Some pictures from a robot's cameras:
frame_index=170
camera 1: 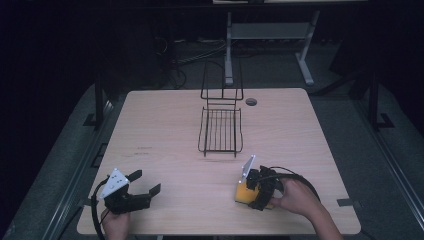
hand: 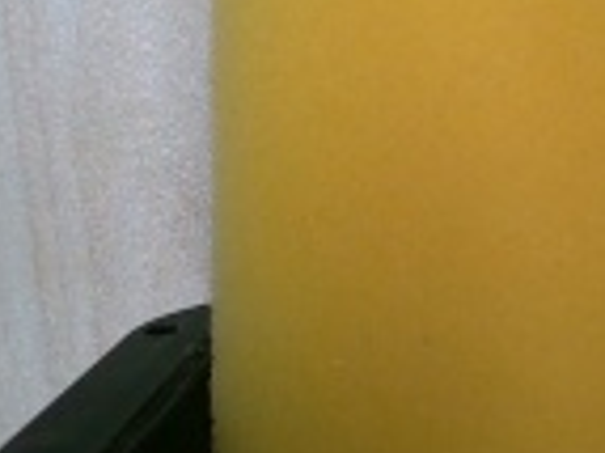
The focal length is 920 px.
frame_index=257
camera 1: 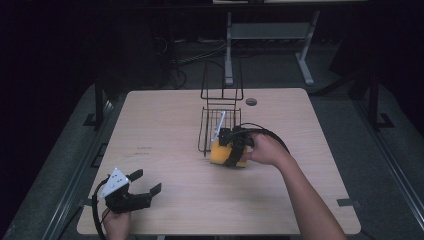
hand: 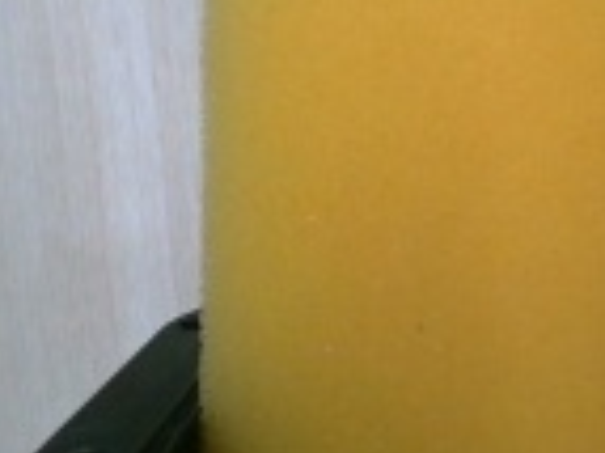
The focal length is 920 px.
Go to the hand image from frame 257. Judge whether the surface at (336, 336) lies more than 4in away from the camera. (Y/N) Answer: N
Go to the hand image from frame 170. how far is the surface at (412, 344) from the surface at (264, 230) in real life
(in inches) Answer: Best guess: 0.6in.
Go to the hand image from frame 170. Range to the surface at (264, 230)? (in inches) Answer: That's 2.8in.
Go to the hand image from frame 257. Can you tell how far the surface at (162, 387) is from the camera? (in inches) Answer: The surface at (162, 387) sits about 3.2in away.
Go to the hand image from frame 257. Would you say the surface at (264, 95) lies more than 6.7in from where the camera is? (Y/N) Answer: N
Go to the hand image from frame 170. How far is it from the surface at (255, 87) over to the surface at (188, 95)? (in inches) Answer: Best guess: 1.7in.
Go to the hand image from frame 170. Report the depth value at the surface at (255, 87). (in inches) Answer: I'd say 2.8in.
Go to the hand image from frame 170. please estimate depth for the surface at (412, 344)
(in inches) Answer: About 2.6in from the camera.
